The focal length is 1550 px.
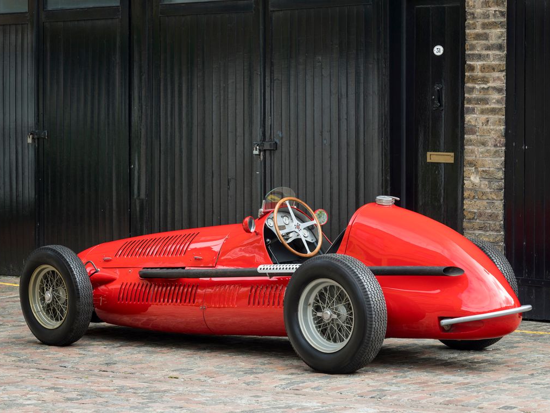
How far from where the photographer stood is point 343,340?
390 inches

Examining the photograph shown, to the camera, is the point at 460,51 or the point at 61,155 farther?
the point at 61,155

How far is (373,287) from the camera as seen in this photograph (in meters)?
9.56

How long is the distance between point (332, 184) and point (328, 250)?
15.5 ft

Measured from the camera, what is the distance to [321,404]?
8.36 m

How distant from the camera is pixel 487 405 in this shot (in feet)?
27.6

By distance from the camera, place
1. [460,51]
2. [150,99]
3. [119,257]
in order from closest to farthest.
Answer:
[119,257] → [460,51] → [150,99]

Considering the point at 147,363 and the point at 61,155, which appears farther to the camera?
the point at 61,155

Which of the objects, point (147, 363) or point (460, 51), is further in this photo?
point (460, 51)

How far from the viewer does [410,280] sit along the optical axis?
32.6ft

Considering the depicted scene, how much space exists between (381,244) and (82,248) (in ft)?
26.3

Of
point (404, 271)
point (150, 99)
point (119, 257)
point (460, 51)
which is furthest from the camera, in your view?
point (150, 99)

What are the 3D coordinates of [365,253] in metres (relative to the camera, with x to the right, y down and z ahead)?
(0.60, 0.31, 10.39)

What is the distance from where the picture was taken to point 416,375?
9.82 metres

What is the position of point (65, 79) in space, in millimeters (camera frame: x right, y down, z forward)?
(-2415, -1461, 17893)

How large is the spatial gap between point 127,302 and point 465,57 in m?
4.44

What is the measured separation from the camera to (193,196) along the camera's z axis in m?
16.7

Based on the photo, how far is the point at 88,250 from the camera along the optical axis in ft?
41.4

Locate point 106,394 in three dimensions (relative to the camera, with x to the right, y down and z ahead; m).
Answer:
(-0.94, 1.05, 8.69)

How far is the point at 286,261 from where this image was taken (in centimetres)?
1122

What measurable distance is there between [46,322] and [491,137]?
15.1 ft

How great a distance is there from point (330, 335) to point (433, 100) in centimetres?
525

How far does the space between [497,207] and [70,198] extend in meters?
5.83
